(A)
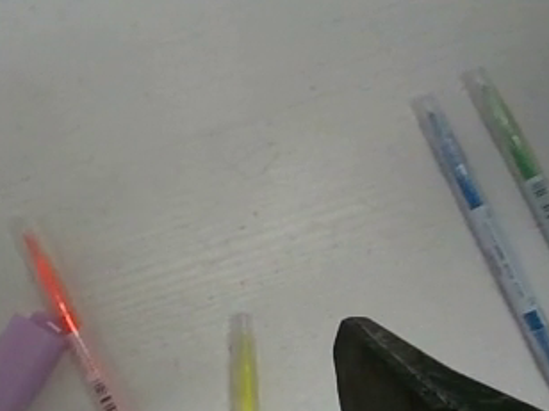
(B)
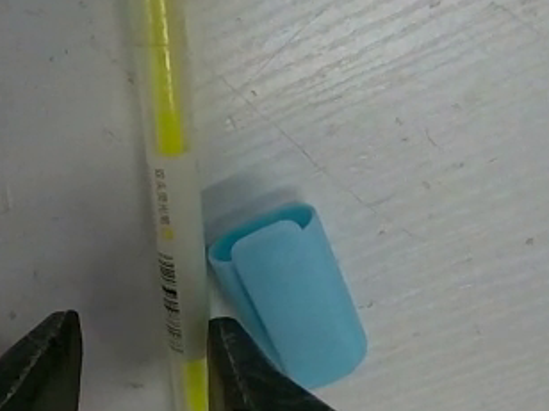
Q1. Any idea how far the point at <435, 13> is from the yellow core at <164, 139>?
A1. 5.7 cm

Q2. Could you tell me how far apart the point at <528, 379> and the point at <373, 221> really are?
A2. 6.5 cm

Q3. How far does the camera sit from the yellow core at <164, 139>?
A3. 13.4 cm

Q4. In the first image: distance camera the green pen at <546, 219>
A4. 31.9 cm

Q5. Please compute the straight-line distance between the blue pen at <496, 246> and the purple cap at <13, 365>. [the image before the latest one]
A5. 20.7 cm

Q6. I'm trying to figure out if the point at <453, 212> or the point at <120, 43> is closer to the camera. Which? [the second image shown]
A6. the point at <120, 43>

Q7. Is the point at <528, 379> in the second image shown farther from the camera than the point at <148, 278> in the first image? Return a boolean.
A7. false

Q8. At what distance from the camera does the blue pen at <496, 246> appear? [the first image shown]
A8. 31.3 cm

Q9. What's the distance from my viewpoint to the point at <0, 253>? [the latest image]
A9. 14.2 cm

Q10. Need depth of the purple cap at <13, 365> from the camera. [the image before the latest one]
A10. 25.9 cm

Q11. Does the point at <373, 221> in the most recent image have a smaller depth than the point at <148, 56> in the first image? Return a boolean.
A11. true

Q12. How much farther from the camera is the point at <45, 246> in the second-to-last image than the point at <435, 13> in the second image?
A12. 14.5 cm

